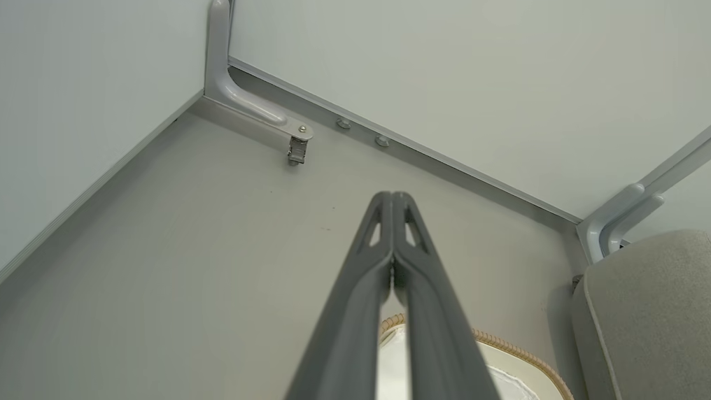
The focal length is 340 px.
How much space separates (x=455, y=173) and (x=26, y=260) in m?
0.771

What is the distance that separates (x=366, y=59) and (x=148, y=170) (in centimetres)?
42.4

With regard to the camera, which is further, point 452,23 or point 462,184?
point 462,184

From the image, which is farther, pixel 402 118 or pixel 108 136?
pixel 402 118

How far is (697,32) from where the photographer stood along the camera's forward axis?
0.493 m

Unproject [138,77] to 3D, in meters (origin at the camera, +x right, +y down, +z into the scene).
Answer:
(-0.278, -0.157, 0.449)

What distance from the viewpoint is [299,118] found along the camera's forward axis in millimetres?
728

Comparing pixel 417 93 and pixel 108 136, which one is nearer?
pixel 108 136

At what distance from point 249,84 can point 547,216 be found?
799 mm

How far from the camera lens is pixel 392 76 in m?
0.677

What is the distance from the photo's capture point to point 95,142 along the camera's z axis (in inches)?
16.79

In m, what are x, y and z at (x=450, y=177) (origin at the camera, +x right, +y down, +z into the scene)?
(0.230, -0.055, 0.817)

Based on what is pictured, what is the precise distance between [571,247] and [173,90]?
0.921m

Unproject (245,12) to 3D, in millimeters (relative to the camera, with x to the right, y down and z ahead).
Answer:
(-208, -358, 653)

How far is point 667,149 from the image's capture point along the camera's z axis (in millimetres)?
644

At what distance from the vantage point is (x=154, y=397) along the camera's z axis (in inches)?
14.90

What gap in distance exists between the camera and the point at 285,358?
44.9cm

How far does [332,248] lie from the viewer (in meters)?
0.570

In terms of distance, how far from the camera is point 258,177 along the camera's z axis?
60.2 cm

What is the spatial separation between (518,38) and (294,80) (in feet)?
1.460

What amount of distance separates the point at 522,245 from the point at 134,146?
2.491ft
